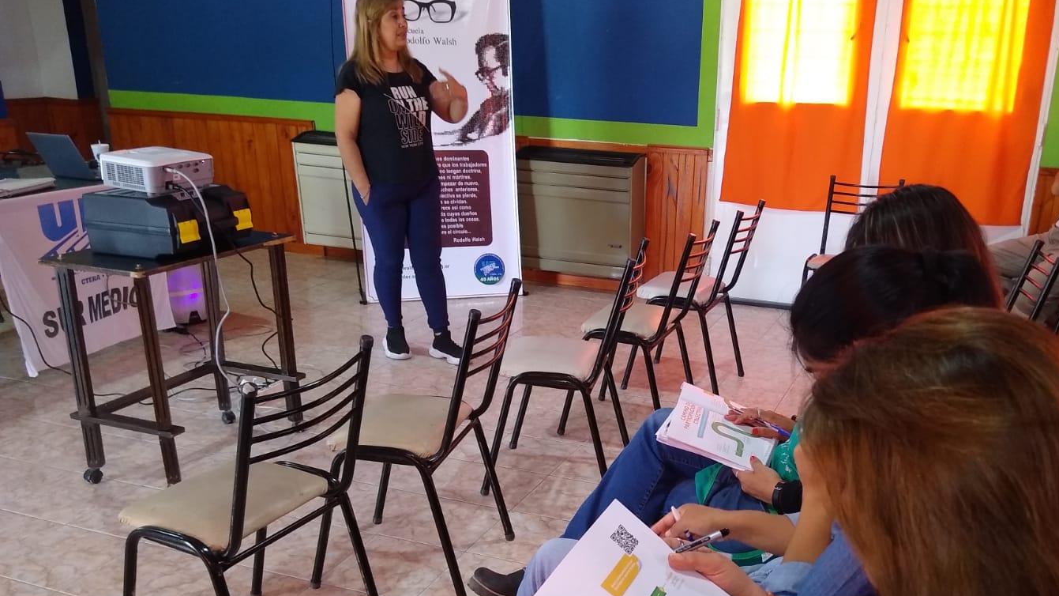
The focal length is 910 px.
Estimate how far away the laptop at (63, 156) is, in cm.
382.6
